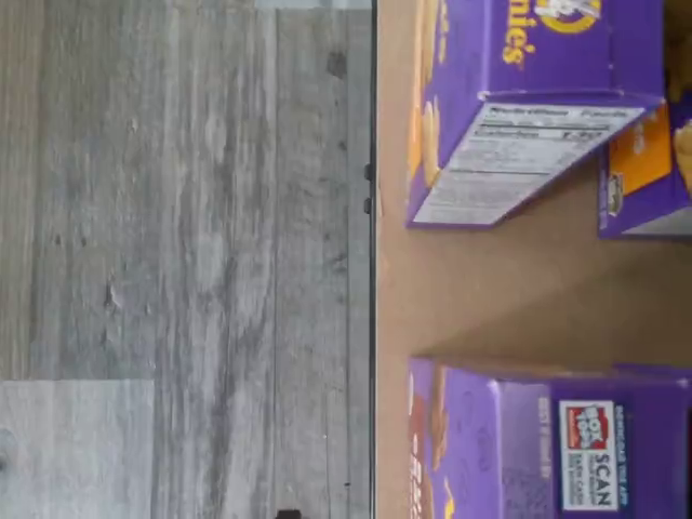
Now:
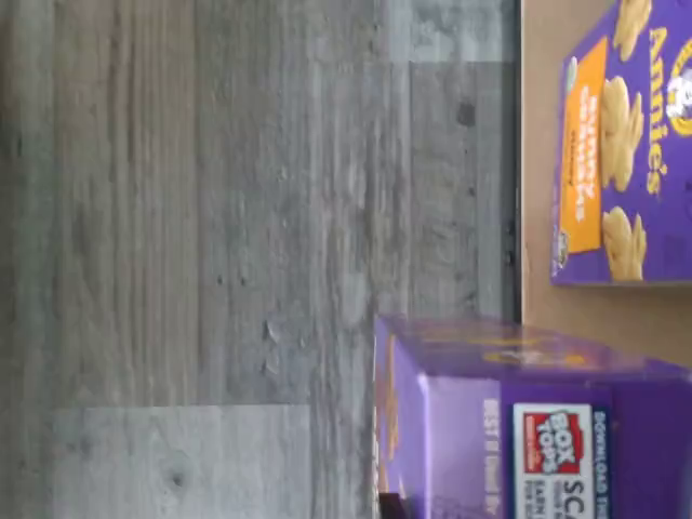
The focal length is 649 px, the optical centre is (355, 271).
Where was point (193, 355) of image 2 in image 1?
[24, 322]
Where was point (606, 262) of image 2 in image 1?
[423, 169]
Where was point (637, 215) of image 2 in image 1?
[435, 97]
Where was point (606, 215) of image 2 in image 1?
[423, 118]
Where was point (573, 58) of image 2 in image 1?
out of view
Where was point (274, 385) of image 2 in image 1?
[114, 357]
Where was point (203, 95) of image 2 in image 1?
[51, 40]
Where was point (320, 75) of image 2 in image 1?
[178, 20]
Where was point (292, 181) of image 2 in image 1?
[144, 131]
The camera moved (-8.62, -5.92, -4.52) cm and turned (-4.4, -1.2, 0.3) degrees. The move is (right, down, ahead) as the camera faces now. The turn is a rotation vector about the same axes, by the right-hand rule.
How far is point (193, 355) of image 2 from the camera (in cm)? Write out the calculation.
Same point in image 1: (24, 322)
Lens distortion: small
With the camera's turn undone = (24, 322) rotated by (4.4, 1.2, -0.3) degrees = (42, 273)
Disparity in x = 42 - 193 = -151 px
Pixels from centre = 42 - 355 = -313 px
Depth = (focal length · move right - pixels from centre · move ahead) / disparity = (649 · (-8.62) - (-313) · (-4.52)) / (-151) = (-5594.38 - 1414.76) / (-151) = -7009.14 / (-151) = 46.4 cm
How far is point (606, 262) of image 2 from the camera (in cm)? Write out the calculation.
Same point in image 1: (423, 169)
Lens distortion: small
With the camera's turn undone = (423, 169) rotated by (4.4, 1.2, -0.3) degrees = (437, 116)
Disparity in x = 437 - 606 = -169 px
Pixels from centre = 437 - 355 = 82 px
Depth = (focal length · move right - pixels from centre · move ahead) / disparity = (649 · (-8.62) - 82 · (-4.52)) / (-169) = (-5594.38 - (-370.64)) / (-169) = -5223.74 / (-169) = 30.9 cm
